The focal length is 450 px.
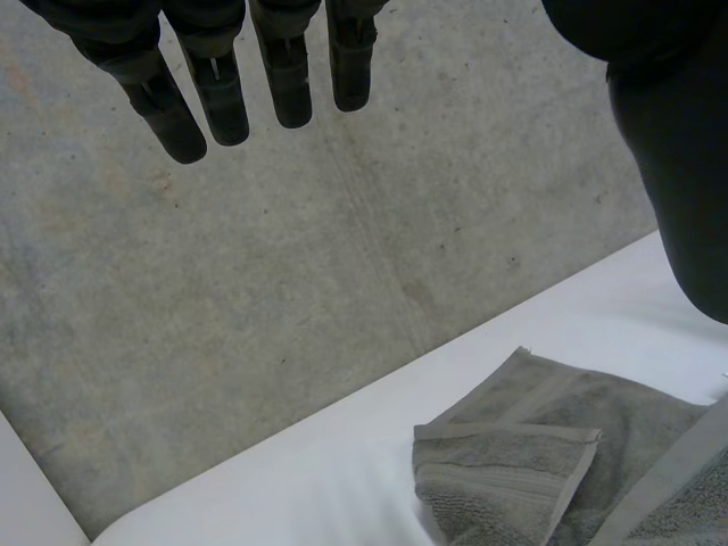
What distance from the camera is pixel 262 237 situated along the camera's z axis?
2.168 feet

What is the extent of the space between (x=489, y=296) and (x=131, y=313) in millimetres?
563

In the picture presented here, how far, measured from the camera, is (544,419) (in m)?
0.467

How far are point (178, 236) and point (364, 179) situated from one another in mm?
286

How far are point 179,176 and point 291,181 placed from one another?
6.17 inches

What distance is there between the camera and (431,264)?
735 mm

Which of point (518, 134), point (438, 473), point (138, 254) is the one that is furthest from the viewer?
point (518, 134)

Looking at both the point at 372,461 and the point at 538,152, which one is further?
the point at 538,152

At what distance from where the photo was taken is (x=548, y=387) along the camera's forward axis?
51.8 cm

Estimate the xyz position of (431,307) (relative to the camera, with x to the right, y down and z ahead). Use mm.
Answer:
(111, 51, 744)

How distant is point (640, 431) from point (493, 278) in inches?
15.52

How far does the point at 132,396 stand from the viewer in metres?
0.642

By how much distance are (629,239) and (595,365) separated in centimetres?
40.7

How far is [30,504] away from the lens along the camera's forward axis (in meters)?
0.562

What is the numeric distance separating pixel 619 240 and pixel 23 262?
958 millimetres

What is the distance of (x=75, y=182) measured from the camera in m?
0.592

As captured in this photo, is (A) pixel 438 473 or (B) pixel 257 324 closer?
(A) pixel 438 473

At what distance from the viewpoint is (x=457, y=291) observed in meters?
0.753

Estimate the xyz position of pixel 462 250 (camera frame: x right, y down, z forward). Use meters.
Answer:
(0.162, -0.043, 0.746)

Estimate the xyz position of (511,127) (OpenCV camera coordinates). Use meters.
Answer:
(0.244, -0.249, 0.742)

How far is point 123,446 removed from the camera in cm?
64.7

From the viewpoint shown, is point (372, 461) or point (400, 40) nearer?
point (372, 461)

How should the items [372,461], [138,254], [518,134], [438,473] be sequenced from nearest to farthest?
[438,473]
[372,461]
[138,254]
[518,134]
